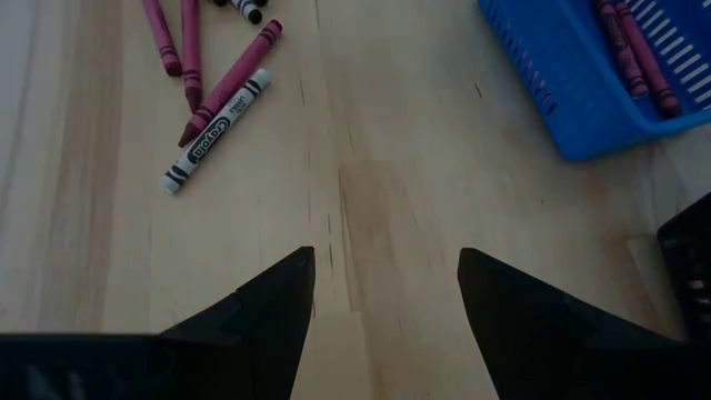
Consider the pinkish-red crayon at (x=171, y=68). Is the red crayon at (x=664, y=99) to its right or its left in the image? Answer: right
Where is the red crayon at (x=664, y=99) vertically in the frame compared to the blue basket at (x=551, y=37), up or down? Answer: down
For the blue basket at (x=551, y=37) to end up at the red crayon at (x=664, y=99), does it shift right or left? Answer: right
